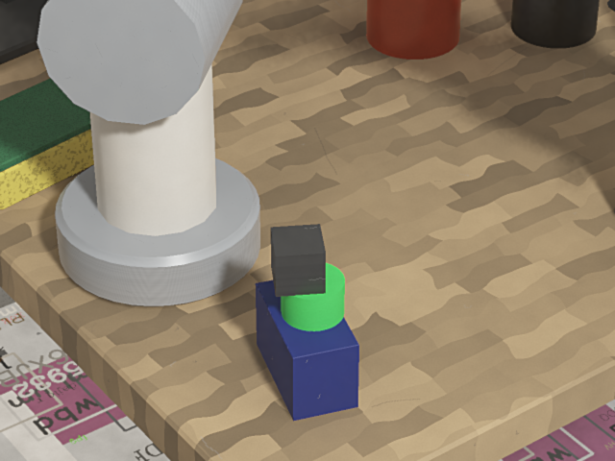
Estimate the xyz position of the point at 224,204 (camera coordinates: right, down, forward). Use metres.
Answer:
(-0.048, -0.015, 1.080)

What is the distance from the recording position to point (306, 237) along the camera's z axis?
0.960 meters

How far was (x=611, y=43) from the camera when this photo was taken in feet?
4.267

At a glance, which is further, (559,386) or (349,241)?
(349,241)

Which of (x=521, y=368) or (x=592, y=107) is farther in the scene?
(x=592, y=107)

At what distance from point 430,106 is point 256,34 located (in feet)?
0.495

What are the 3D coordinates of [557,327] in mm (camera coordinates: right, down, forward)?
(139, 54, 1043)

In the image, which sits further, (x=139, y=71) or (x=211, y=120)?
(x=211, y=120)

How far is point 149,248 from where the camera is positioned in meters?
1.045

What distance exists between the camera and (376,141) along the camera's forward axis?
1199mm

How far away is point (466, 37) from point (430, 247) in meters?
0.251

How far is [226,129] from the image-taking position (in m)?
1.211

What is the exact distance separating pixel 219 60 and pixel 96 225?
10.01 inches

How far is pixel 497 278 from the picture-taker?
108.0 centimetres

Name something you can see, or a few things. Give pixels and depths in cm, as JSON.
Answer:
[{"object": "block", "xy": [307, 360], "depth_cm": 95.8}]

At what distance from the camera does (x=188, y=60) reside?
964mm

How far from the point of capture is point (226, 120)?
121.9 cm

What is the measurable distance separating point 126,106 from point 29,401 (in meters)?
1.074
